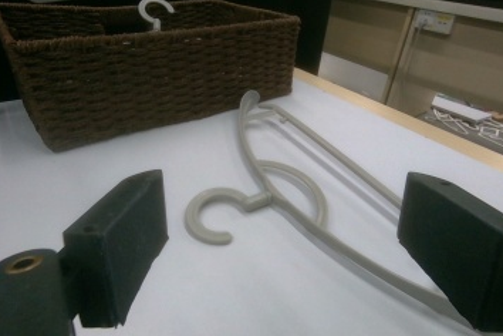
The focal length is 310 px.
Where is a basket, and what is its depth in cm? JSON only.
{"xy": [115, 79], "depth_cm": 35.9}
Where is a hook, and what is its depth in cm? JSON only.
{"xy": [142, 10], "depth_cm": 55.7}
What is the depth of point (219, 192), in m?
0.30
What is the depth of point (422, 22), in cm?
151.4
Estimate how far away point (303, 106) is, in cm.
50.8
